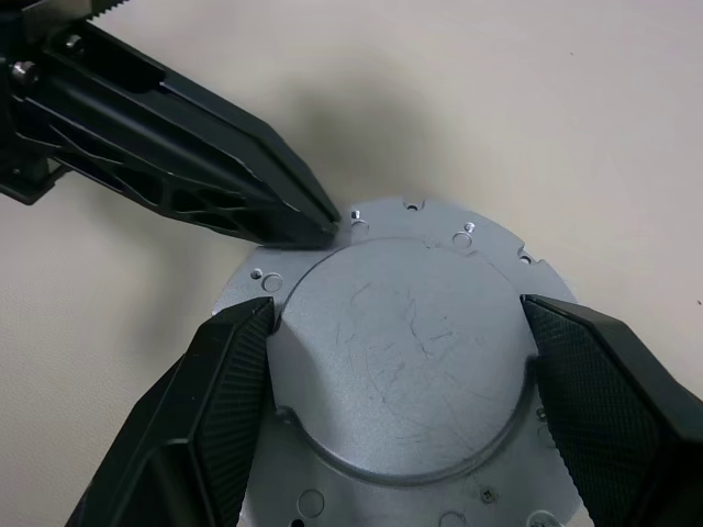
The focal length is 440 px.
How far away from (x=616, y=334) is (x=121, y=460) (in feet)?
0.254

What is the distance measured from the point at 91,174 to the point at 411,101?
0.140 meters

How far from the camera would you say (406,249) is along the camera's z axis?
0.344 feet

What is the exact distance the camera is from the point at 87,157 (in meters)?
0.092

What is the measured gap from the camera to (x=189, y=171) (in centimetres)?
9.0

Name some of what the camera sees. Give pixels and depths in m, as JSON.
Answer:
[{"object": "lid", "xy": [406, 361], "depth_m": 0.090}]

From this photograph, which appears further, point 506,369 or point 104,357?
point 104,357

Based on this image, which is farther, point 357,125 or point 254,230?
point 357,125

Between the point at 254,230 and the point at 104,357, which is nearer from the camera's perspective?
the point at 254,230

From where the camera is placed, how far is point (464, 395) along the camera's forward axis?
87 mm

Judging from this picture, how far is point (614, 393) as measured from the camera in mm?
65

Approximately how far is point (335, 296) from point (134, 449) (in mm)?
52

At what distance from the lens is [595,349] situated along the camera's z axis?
71 mm

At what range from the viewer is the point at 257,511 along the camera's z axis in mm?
80

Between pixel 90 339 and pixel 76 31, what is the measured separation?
3.51 inches

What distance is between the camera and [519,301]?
98 mm

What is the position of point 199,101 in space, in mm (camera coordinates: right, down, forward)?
(-34, -37, 100)

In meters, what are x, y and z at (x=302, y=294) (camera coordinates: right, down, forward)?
(-0.010, 0.007, 0.099)
